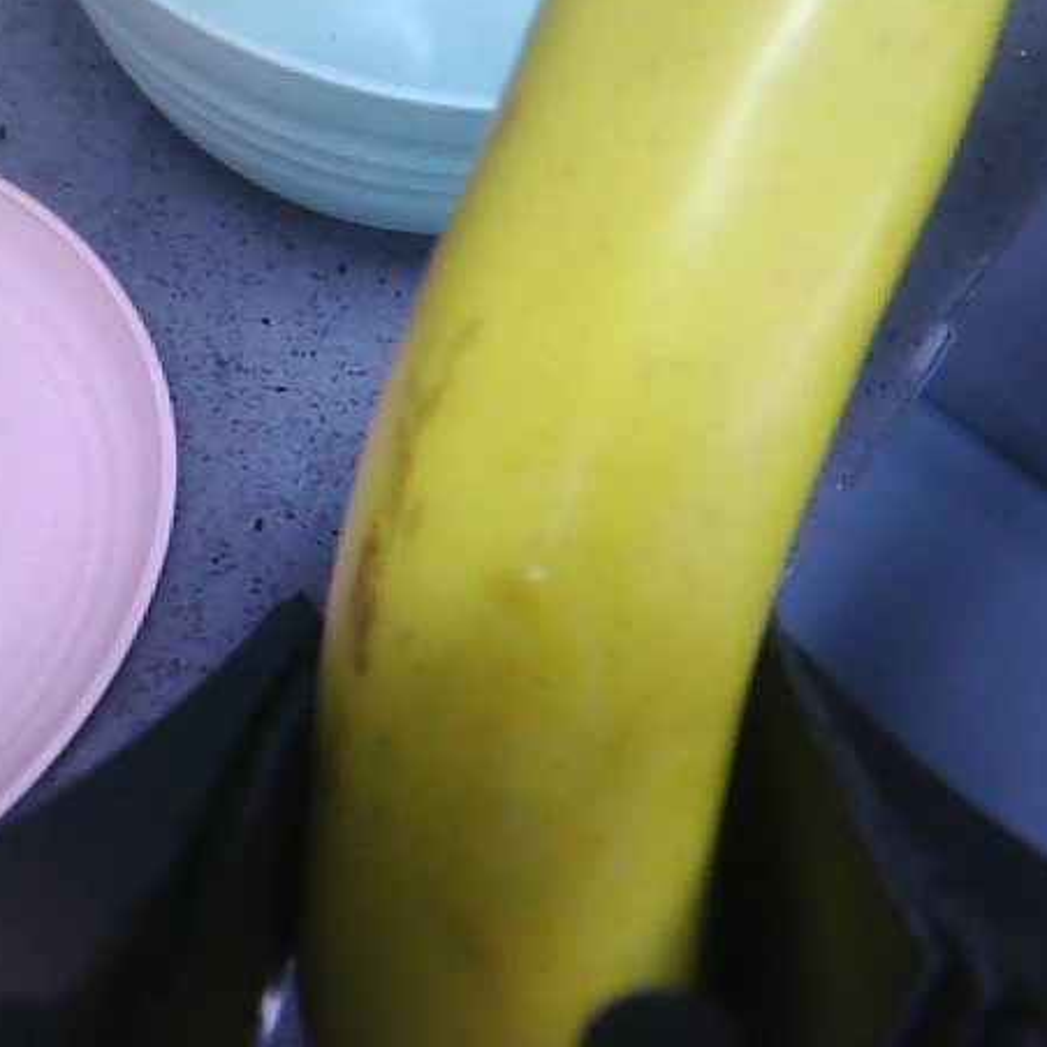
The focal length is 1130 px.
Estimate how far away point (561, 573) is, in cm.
8.7
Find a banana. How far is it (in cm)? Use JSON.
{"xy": [675, 246], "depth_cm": 8.7}
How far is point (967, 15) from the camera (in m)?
0.09
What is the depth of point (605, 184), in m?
0.09
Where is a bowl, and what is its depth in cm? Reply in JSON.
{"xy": [299, 22], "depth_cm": 34.5}
